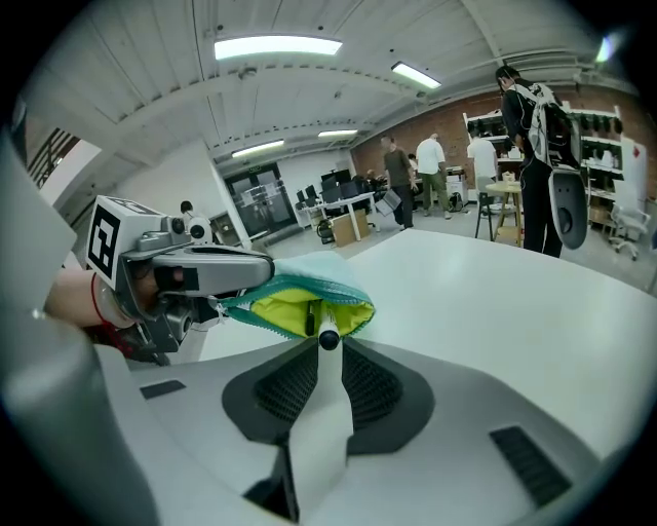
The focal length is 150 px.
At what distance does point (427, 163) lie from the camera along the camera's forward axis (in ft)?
7.62

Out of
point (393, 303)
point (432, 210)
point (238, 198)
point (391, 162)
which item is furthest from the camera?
point (238, 198)

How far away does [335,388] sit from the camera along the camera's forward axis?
13.0 centimetres

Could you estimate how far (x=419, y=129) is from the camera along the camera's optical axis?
305.2cm

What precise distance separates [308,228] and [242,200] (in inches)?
98.39

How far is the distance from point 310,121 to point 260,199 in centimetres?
297.9

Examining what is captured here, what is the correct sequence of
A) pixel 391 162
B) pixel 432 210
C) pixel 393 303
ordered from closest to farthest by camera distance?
pixel 393 303, pixel 391 162, pixel 432 210

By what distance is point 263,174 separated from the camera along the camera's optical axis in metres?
4.74

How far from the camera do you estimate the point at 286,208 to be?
17.643 feet

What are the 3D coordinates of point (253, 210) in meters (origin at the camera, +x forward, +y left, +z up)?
(4.919, 2.616, 1.820)

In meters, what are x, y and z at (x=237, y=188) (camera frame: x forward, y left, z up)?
(4.517, 3.069, 2.502)

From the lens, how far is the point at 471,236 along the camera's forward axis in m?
1.67

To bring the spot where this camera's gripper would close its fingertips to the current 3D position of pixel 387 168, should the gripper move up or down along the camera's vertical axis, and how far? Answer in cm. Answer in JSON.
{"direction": "up", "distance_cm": 161.4}

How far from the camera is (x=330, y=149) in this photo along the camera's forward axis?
5108 millimetres

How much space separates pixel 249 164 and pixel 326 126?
2.41 meters

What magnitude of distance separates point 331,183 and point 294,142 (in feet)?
8.11

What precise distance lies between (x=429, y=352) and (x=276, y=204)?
5855 millimetres

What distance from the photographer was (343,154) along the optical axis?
209.72 inches

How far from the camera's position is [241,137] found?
2.67 m

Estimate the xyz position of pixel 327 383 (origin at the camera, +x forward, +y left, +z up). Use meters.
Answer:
(0.138, 0.001, -0.126)

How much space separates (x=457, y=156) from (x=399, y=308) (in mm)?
4580

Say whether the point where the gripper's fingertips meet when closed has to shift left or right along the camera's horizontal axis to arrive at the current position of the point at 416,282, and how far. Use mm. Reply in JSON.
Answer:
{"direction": "right", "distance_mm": 151}

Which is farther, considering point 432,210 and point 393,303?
point 432,210

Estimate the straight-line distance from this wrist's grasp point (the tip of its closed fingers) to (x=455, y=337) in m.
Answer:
0.15

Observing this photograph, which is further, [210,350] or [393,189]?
[393,189]

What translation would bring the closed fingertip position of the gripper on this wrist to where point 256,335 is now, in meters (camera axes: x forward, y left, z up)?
(0.126, 0.114, -0.069)
